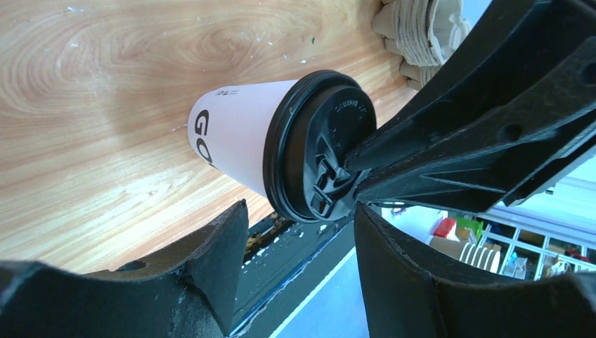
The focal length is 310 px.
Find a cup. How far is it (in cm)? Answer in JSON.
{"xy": [276, 132], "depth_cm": 15.2}
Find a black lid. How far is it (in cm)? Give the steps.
Pixel: (323, 120)
Edge pixels: (296, 220), (338, 72)
Span in the image = √((338 - 296)² + (220 - 72)²) = 154 px
Actual span ≈ 8.5 cm
Distance from the camera = focal length · actual span / span in the image = 310 · 8.5 / 154 = 17.1 cm
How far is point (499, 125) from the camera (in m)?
0.134
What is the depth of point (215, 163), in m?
0.208
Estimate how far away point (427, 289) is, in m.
0.063
